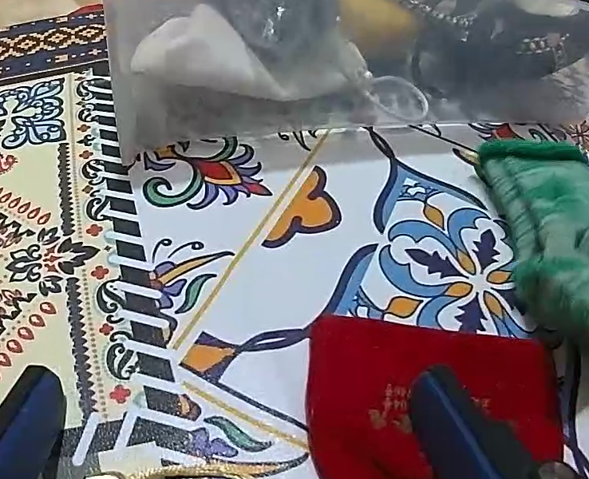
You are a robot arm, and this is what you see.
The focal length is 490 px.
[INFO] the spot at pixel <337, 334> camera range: 13 cm
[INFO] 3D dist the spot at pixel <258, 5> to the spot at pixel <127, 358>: 11 cm
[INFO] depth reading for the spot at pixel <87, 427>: 11 cm
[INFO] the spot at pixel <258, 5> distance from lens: 14 cm
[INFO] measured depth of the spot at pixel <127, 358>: 12 cm
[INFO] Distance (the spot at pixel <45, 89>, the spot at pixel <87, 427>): 16 cm
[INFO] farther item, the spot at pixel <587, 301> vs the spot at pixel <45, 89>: the spot at pixel <45, 89>
